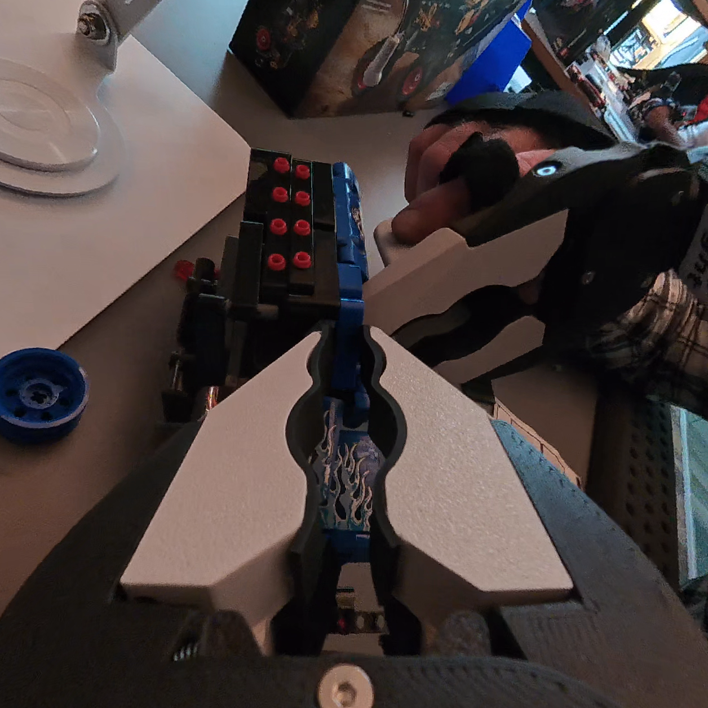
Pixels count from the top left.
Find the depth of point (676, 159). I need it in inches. Approximately 6.8 inches.
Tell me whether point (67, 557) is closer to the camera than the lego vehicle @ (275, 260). Yes.
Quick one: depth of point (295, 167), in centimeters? Approximately 18.2 centimeters.
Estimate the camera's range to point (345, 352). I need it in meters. Approximately 0.146 meters.
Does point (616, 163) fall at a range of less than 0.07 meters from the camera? No.
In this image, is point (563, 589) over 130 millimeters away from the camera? No.
